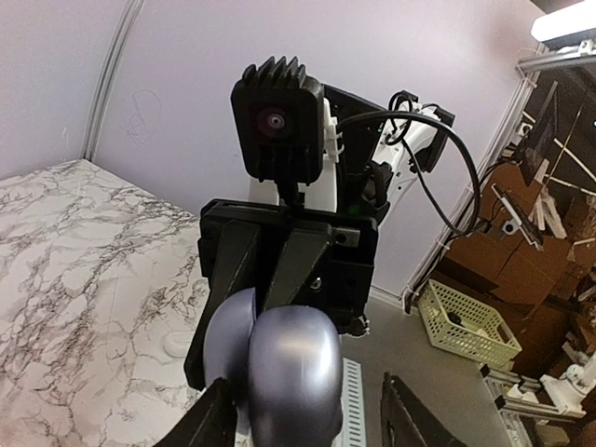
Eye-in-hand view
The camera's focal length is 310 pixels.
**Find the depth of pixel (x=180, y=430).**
6.4 centimeters.

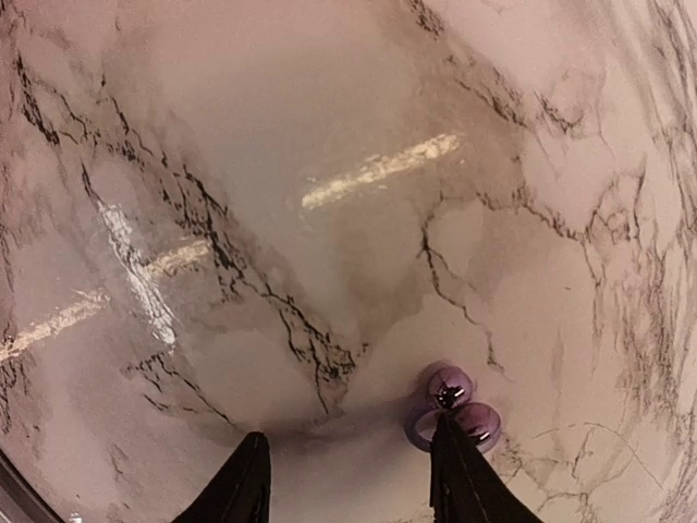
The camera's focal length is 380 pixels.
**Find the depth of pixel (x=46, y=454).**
8.4 centimeters.

